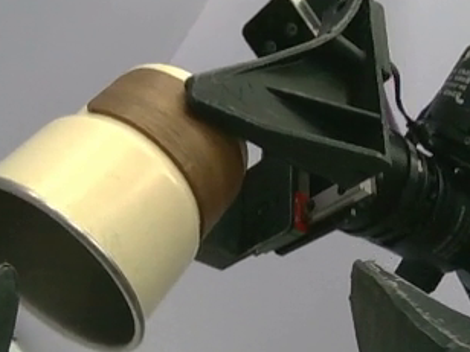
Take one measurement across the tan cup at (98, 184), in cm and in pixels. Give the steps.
Physical size ≈ 6.6 cm
Opposite edges: (49, 123), (176, 281)
Apparent size = sqrt((176 - 49)^2 + (281 - 123)^2) = 203 px
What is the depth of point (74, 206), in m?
0.169
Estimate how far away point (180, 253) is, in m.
0.192
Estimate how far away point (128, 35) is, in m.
0.912
